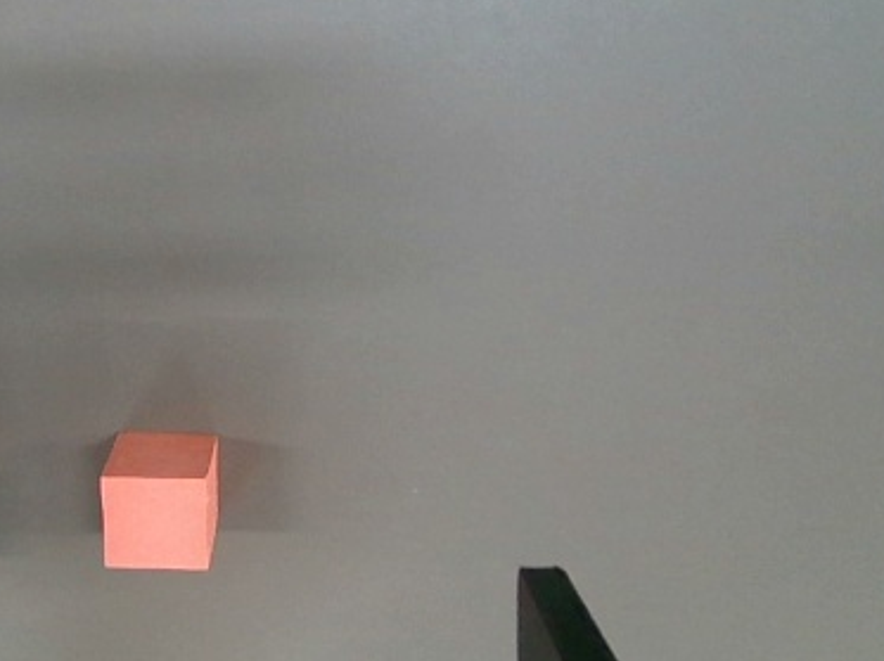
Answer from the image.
Find the true width of the orange cube at (157, 484). Roughly is fine.
65 millimetres
